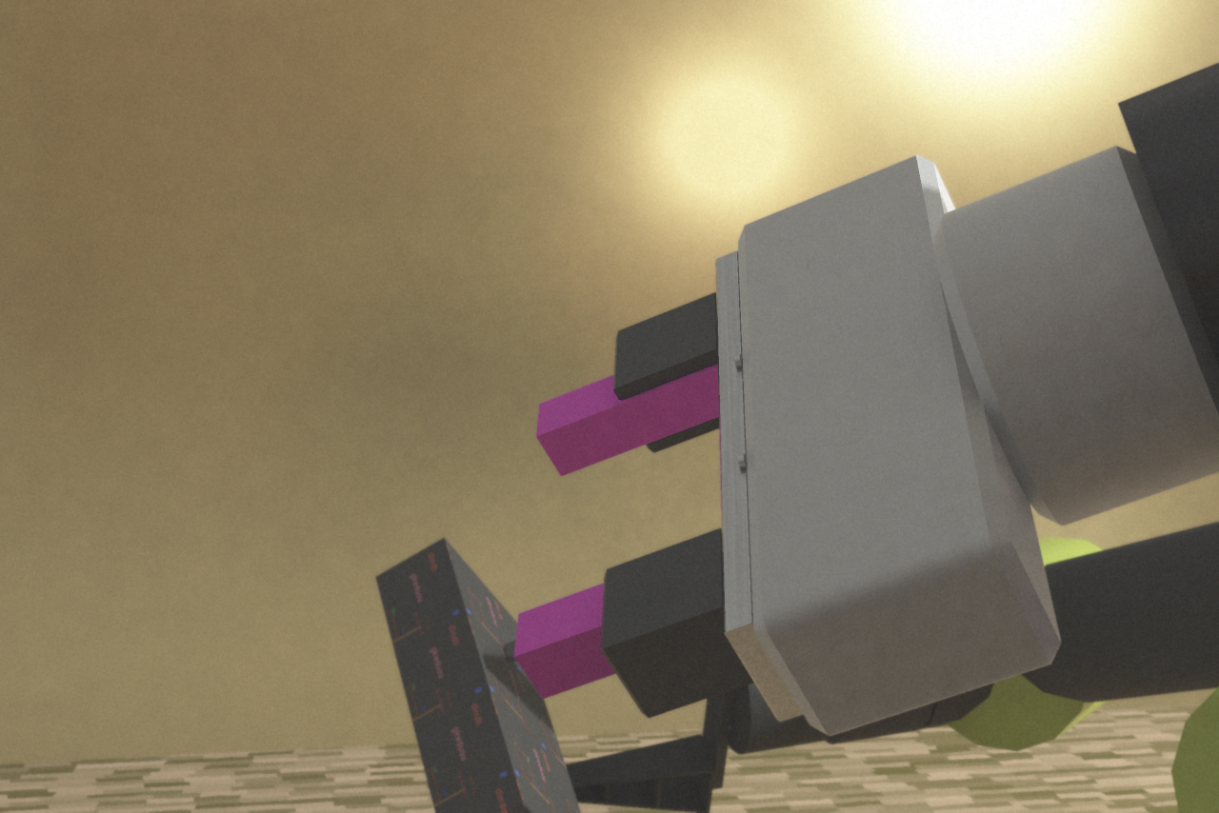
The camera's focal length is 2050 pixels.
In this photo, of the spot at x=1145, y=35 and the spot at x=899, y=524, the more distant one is the spot at x=1145, y=35.
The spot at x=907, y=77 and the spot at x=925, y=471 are 3.48 metres apart.
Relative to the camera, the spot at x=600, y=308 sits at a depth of 3.76 metres.
